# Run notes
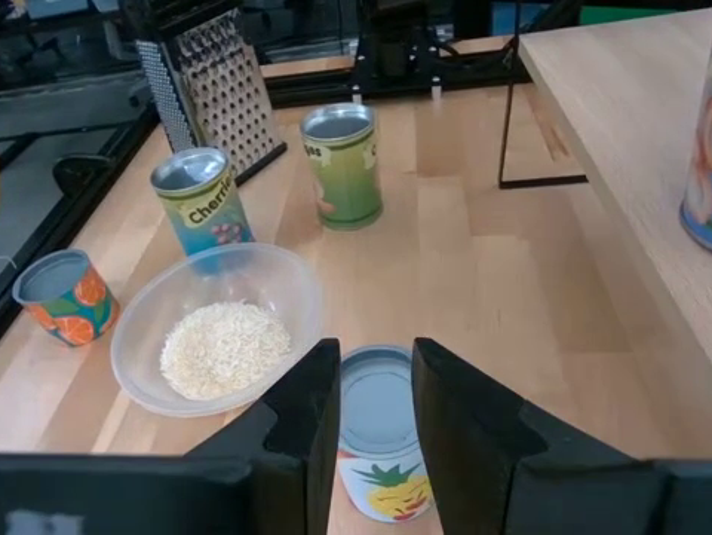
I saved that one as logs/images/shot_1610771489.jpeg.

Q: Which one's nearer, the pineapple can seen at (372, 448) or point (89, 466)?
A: Point (89, 466).
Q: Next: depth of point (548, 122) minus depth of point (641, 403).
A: 0.261 m.
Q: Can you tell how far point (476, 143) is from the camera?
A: 0.560 m.
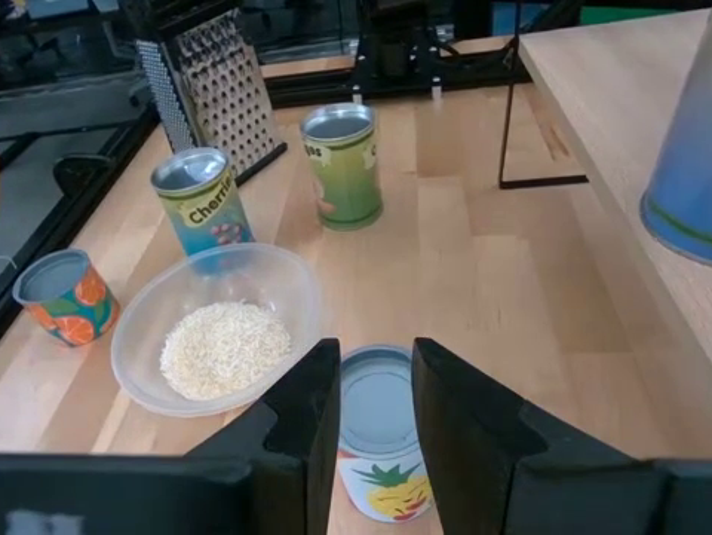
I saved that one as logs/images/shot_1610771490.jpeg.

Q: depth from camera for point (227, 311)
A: 0.398 m.
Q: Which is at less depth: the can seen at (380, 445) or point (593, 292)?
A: The can seen at (380, 445).
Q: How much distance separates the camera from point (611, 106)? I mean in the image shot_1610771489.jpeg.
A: 0.292 m.
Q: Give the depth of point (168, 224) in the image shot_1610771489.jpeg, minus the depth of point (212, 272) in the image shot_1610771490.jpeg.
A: 0.108 m.
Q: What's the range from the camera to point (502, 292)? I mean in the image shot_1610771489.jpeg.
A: 0.392 m.
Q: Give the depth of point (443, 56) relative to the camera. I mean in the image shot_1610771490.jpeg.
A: 0.687 m.
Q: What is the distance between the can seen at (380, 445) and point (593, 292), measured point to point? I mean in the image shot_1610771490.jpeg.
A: 0.240 m.
